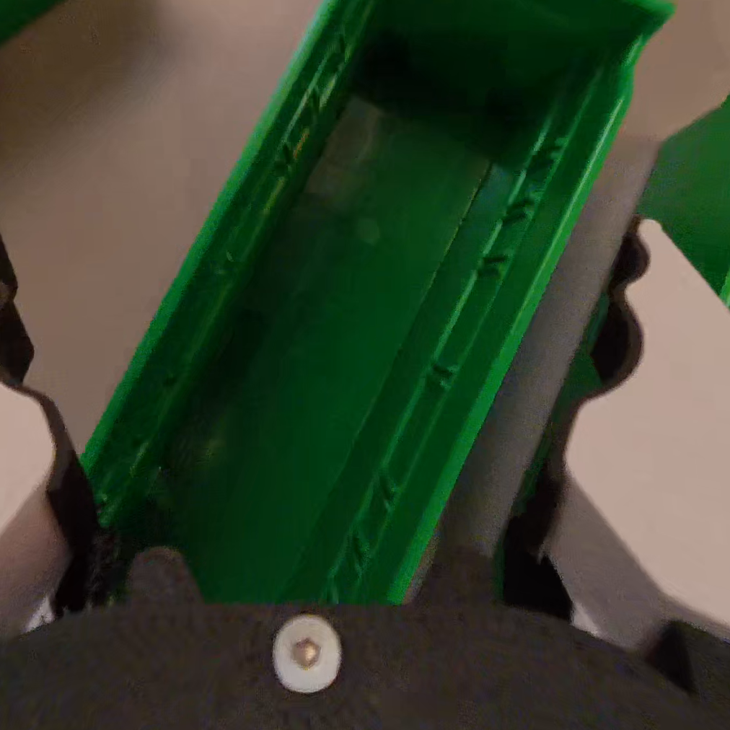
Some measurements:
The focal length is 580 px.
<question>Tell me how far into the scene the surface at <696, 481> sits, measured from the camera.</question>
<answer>Approximately 7.6 cm</answer>
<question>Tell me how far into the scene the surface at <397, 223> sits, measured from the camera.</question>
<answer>Approximately 27.8 cm</answer>
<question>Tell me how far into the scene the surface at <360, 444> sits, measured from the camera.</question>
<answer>Approximately 27.6 cm</answer>
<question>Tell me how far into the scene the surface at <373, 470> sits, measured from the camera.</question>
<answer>Approximately 24.8 cm</answer>
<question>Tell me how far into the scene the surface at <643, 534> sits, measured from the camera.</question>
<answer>Approximately 7.1 cm</answer>
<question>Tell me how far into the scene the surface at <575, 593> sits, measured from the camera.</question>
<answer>Approximately 7.9 cm</answer>
